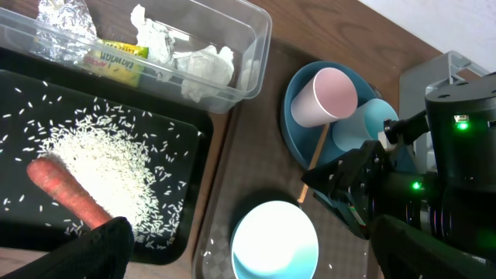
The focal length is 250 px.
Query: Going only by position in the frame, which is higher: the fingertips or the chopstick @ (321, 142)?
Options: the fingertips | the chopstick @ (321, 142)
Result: the chopstick @ (321, 142)
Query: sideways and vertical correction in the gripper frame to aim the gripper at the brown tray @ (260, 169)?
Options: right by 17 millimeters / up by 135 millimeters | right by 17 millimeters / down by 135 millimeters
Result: right by 17 millimeters / down by 135 millimeters
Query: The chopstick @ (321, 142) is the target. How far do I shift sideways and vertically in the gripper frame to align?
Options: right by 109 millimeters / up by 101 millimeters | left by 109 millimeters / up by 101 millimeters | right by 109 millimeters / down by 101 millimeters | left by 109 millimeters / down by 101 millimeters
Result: right by 109 millimeters / down by 101 millimeters
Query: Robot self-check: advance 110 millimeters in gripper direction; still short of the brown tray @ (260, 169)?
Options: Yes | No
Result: Yes
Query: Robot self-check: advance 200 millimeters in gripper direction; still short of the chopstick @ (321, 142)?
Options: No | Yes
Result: Yes
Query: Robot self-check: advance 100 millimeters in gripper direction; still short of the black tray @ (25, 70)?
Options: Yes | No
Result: Yes
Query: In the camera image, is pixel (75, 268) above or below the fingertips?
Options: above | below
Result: below
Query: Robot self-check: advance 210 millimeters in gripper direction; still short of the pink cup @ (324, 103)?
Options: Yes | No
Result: Yes
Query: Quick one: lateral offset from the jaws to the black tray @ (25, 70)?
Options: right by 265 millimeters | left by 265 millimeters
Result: left by 265 millimeters
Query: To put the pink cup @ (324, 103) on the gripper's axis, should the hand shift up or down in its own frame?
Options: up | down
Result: down
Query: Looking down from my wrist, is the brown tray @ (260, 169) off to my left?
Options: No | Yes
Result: No
